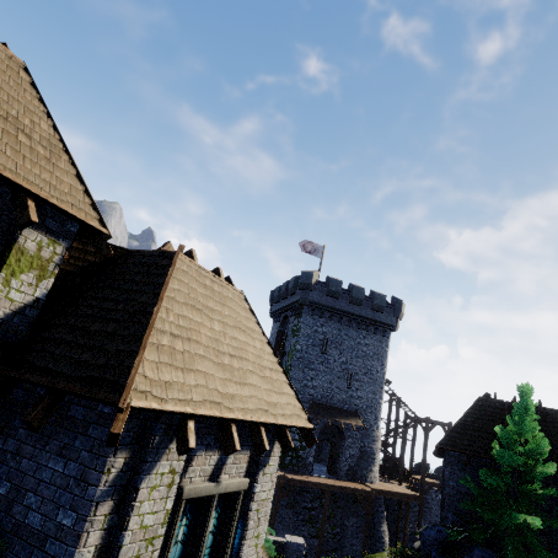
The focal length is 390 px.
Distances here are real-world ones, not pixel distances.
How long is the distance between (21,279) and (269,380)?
597cm

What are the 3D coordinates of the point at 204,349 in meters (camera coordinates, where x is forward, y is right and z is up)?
(8.37, -1.48, -1.42)

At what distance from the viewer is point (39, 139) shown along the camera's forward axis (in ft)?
27.0

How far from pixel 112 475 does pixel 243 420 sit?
2.77m

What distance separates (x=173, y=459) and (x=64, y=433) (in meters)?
1.77

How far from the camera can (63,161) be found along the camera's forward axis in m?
8.56

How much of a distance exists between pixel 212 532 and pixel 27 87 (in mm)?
10249

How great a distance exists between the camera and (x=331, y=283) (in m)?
37.9

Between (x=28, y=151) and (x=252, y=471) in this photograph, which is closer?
(x=28, y=151)

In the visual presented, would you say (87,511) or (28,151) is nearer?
(87,511)

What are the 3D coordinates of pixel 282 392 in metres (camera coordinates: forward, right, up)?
(10.89, 0.15, -3.02)

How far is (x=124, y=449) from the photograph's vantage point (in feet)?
21.2

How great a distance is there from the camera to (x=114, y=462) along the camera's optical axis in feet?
20.8

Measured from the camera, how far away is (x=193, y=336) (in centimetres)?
820

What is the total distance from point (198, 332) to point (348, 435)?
31755mm

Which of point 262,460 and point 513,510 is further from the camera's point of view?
point 513,510

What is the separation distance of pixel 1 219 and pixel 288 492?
29688mm

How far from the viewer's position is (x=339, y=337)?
1501 inches

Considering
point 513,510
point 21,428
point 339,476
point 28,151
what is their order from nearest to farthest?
1. point 21,428
2. point 28,151
3. point 513,510
4. point 339,476

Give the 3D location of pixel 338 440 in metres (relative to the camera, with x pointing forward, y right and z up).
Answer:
(36.86, 5.65, -14.64)

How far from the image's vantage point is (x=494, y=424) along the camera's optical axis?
22098 mm

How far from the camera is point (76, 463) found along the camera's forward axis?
6.45 m

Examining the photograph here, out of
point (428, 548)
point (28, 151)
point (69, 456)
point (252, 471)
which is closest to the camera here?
point (69, 456)
